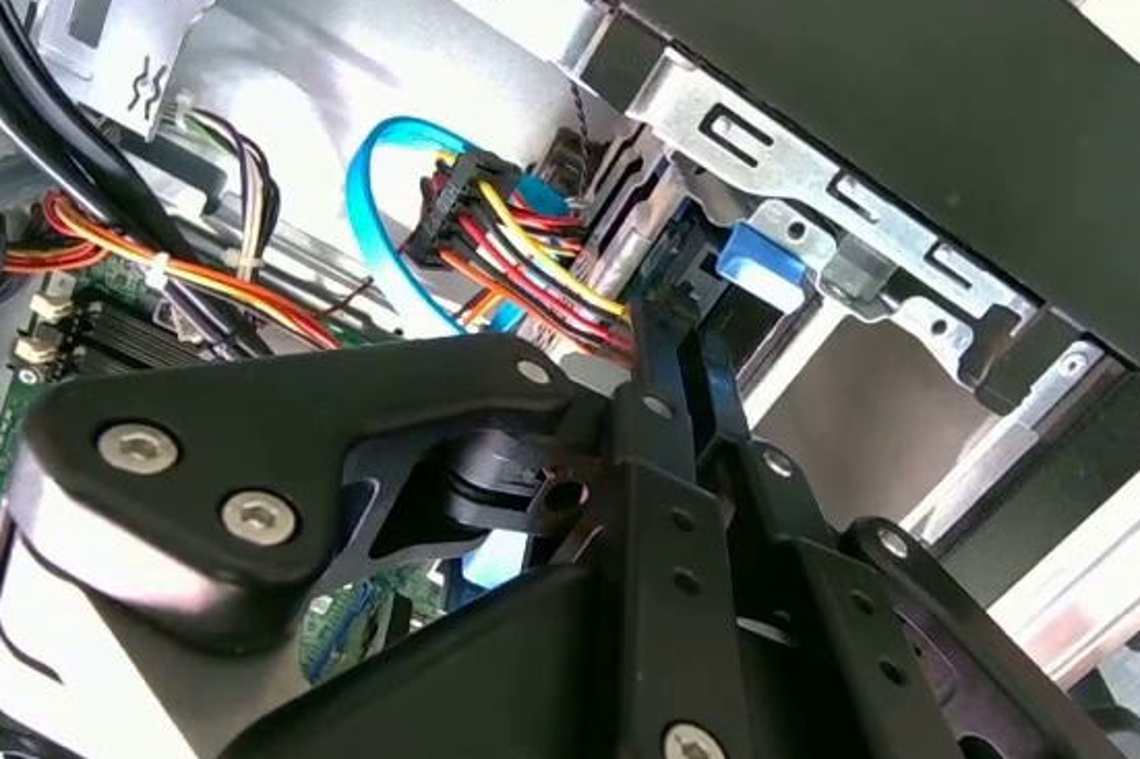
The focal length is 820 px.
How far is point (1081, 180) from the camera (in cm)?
13.1
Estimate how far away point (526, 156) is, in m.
0.296
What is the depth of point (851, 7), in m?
0.118
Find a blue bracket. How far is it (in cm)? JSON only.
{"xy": [762, 263], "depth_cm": 15.0}
